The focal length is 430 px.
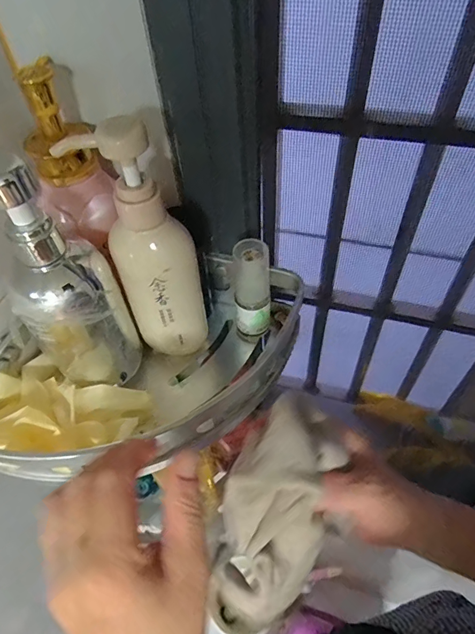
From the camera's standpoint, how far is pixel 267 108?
1.889 ft

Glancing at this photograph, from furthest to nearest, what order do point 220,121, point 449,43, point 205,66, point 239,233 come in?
point 449,43, point 239,233, point 220,121, point 205,66

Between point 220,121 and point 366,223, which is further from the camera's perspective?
point 366,223

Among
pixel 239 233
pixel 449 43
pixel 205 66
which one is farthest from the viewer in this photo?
pixel 449 43

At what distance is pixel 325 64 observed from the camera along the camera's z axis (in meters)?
0.51

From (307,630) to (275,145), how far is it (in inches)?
45.60

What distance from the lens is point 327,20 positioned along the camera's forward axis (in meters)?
0.48

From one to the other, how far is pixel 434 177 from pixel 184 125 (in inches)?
17.28

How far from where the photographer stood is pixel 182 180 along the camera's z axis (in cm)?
33.8

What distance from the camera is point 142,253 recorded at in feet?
0.99

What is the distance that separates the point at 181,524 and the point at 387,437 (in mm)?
844

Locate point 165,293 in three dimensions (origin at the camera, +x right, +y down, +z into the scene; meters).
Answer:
(-0.054, -0.017, 0.318)

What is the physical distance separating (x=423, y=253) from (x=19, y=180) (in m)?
0.64

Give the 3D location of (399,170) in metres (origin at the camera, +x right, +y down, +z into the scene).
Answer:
(0.229, -0.208, 0.608)

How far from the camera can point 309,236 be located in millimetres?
728

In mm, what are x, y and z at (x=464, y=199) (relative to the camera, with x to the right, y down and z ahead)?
(324, -168, 613)

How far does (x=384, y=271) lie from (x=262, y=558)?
1.965ft

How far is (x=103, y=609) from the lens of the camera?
0.19 meters

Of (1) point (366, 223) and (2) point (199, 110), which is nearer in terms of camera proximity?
(2) point (199, 110)

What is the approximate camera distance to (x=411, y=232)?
68.7 cm

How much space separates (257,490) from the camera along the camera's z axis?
0.760ft

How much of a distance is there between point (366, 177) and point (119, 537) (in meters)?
0.59

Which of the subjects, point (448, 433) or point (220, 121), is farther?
point (448, 433)
